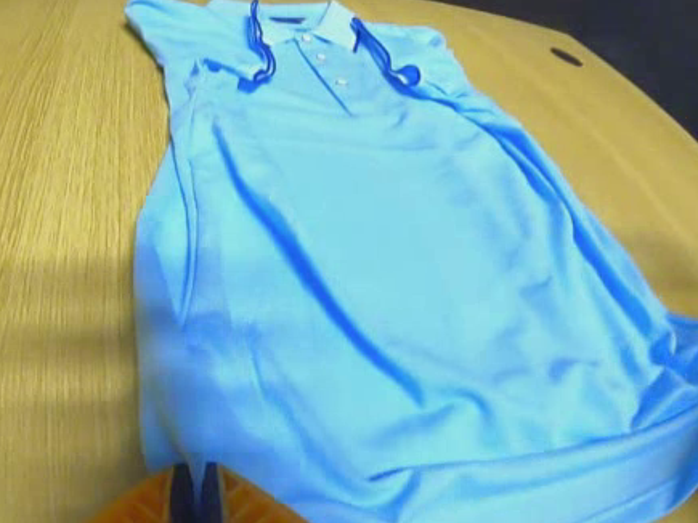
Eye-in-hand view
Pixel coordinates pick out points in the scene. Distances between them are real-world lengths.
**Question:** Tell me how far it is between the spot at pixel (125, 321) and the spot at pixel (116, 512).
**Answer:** 13.5 centimeters

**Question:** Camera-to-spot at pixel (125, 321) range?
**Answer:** 22.4 centimeters

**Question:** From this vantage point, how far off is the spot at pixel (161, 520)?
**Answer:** 10.5 centimeters

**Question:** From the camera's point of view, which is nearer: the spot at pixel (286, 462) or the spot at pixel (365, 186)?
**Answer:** the spot at pixel (286, 462)

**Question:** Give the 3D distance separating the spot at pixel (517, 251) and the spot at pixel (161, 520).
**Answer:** 28.6 centimeters

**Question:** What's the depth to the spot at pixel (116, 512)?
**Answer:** 10.5 centimeters

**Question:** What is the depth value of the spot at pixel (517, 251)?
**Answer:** 33.1 centimeters

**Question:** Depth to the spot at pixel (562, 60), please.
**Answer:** 67.3 centimeters

